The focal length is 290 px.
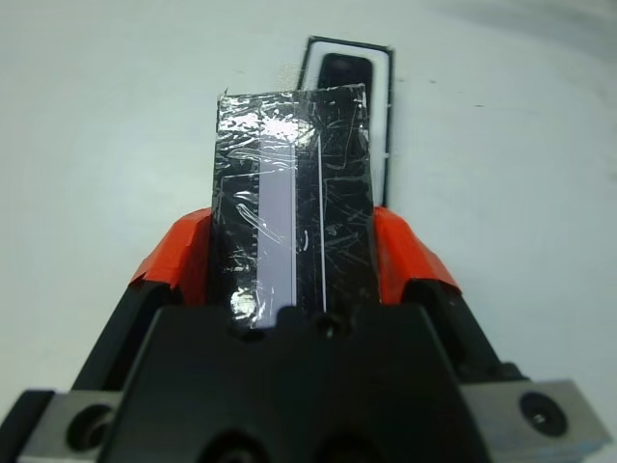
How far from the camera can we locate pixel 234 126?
127mm

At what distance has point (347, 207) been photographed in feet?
0.36

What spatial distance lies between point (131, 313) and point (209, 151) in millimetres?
130

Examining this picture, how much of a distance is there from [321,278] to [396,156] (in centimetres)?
11.1

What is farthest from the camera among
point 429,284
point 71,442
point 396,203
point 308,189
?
point 396,203

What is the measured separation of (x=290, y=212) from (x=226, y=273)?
0.03 metres

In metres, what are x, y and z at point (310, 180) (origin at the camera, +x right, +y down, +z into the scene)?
(0.008, -0.025, 0.116)

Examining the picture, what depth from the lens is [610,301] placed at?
0.14 metres

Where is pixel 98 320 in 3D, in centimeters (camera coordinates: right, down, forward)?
(-9.1, 3.7, 13.8)

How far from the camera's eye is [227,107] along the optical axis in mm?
131

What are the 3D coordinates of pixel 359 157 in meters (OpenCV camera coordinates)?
(0.028, -0.034, 0.117)

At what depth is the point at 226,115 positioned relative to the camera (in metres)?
0.13

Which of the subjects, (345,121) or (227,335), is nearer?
(227,335)

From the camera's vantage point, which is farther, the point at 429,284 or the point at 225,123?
the point at 225,123

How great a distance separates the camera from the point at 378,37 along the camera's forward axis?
219mm

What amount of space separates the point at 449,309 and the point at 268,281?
5.8 centimetres

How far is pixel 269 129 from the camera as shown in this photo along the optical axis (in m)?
0.12

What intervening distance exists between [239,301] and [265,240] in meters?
0.02

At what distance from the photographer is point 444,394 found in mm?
46

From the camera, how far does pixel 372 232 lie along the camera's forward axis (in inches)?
4.25

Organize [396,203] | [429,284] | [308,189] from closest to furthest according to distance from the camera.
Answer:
[429,284] → [308,189] → [396,203]

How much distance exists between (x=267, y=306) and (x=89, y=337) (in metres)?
0.10

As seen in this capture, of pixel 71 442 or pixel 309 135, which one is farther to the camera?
pixel 309 135
